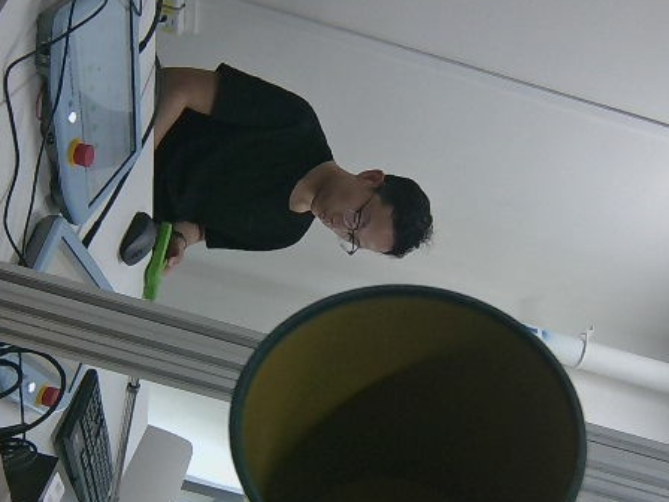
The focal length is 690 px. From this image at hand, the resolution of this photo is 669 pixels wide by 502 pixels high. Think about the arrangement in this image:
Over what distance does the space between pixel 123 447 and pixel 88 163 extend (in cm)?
94.5

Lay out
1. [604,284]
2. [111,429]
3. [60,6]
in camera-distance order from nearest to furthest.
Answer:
[60,6] < [111,429] < [604,284]

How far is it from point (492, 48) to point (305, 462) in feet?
7.616

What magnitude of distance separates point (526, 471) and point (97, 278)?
1.003m

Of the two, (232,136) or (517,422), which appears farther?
(232,136)

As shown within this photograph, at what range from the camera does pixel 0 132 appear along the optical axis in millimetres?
778

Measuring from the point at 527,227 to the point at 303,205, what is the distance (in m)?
1.307

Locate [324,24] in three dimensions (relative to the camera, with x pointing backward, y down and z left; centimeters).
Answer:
(-239.1, -75.7, 3.0)

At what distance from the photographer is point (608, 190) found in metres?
2.554

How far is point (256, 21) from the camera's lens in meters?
2.431

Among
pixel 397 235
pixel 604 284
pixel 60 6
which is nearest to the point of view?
pixel 60 6

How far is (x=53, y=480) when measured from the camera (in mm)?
1026

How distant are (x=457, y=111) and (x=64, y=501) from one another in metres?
1.853

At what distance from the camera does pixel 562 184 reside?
8.456ft

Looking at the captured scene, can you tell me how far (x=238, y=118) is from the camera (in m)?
1.611

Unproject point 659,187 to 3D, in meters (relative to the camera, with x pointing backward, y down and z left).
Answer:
(-2.512, -0.234, -1.192)

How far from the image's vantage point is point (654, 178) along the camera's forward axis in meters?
2.491

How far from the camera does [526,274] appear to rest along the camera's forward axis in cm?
284.7

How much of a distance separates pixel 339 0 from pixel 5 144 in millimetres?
1735

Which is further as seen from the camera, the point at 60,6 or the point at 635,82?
the point at 635,82

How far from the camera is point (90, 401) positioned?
1.242 metres

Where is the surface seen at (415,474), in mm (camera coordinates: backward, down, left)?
(-201, 66, -24)
